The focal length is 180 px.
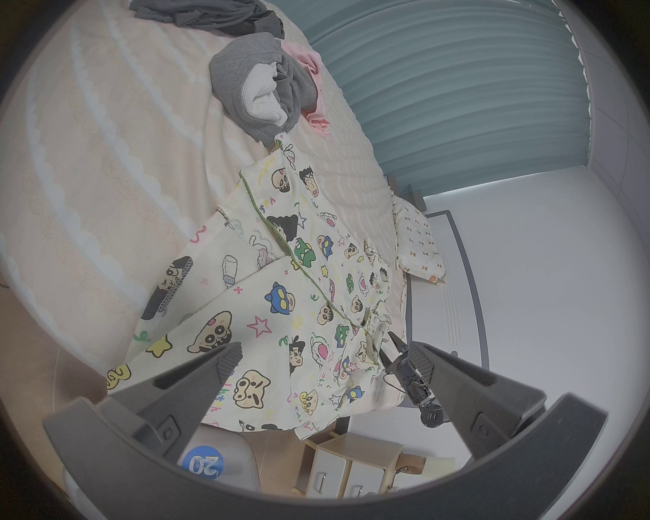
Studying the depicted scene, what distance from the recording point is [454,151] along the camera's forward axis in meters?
1.170

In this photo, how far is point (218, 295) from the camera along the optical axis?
0.506ft

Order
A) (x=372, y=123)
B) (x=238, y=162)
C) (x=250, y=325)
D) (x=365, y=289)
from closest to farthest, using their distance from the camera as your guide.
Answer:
(x=250, y=325) < (x=238, y=162) < (x=365, y=289) < (x=372, y=123)

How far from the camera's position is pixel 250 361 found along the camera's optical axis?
0.165m

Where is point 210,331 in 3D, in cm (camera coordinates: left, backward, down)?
(10.5, -13.9, 6.7)

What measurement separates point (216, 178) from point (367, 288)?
42.8 cm

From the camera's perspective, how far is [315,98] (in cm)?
32.2

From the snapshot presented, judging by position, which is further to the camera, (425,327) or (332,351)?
(425,327)

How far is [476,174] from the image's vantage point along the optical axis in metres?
1.253

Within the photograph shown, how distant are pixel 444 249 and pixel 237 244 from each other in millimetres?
1383

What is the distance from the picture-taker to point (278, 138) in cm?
24.6

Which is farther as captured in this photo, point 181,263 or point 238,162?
point 238,162

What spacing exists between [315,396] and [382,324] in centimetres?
32.6

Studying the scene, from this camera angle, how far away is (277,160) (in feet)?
0.724

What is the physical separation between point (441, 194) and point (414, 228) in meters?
0.787

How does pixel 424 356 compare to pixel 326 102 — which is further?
pixel 326 102

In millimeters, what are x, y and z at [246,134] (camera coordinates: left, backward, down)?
(119, -224, -195)

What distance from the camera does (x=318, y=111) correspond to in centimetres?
35.2

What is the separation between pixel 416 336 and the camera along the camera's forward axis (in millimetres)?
908

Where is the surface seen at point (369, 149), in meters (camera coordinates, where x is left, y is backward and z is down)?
(-0.307, -1.031, -0.735)

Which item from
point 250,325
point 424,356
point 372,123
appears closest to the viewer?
point 424,356

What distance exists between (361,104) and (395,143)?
17.24 inches

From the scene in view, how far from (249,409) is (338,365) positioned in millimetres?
207
